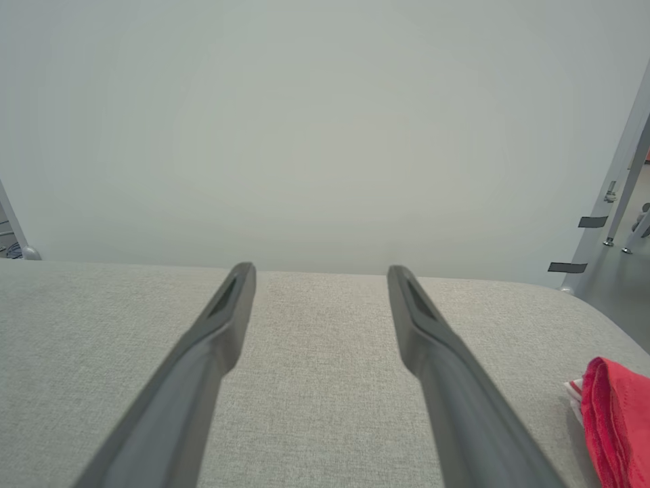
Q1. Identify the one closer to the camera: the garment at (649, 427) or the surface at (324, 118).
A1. The garment at (649, 427) is nearer the lens.

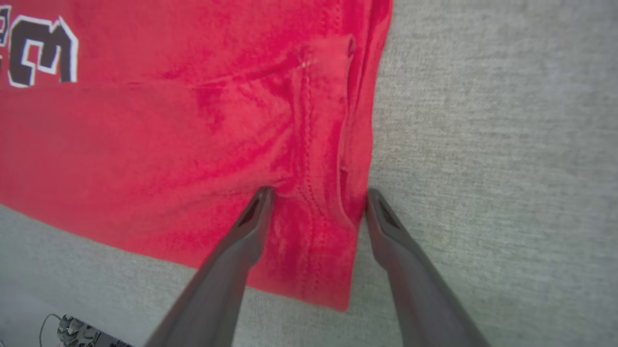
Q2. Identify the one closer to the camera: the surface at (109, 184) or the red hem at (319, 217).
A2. The red hem at (319, 217) is nearer the lens.

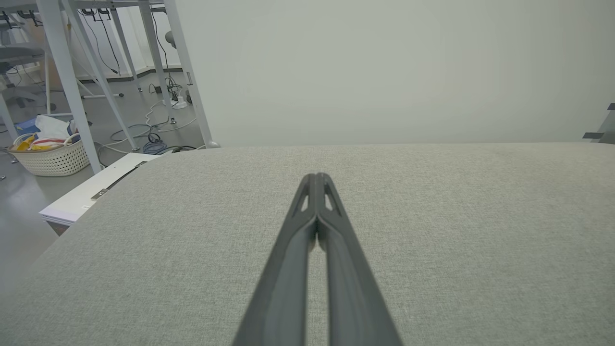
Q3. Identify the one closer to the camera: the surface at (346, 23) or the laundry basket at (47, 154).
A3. The surface at (346, 23) is nearer the lens.

